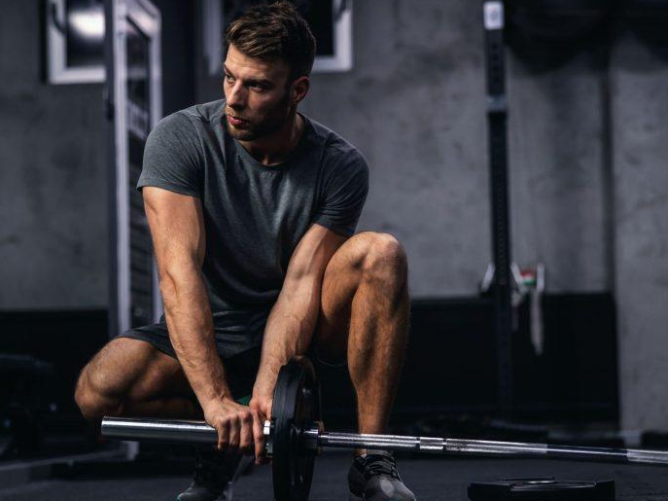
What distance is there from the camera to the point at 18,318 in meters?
5.06

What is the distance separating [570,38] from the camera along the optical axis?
5083 mm

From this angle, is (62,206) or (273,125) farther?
(62,206)

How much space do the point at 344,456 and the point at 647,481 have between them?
181 cm

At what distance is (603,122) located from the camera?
523cm

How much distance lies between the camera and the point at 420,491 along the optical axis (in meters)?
2.54

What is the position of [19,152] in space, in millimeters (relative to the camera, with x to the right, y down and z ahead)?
(-1577, -493, 5355)

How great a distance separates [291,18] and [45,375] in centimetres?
243

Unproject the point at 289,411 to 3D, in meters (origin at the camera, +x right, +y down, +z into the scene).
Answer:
(-0.07, 0.25, 1.64)

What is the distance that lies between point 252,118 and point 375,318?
1.43 feet

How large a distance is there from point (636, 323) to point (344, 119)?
1741mm

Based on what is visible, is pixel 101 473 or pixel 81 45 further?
pixel 81 45

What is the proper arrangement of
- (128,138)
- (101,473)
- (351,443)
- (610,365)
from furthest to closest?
1. (610,365)
2. (128,138)
3. (101,473)
4. (351,443)

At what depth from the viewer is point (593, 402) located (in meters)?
4.97

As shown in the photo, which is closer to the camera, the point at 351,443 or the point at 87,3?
the point at 351,443

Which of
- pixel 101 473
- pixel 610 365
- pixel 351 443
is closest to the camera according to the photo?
pixel 351 443

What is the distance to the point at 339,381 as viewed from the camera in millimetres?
4967

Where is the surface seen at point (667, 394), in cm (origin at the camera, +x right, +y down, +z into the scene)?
(156, 67, 496)

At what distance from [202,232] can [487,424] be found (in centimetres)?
232

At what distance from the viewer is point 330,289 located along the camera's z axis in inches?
80.3

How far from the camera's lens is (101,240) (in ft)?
17.5

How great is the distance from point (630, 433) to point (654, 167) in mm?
1250

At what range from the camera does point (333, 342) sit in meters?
2.13
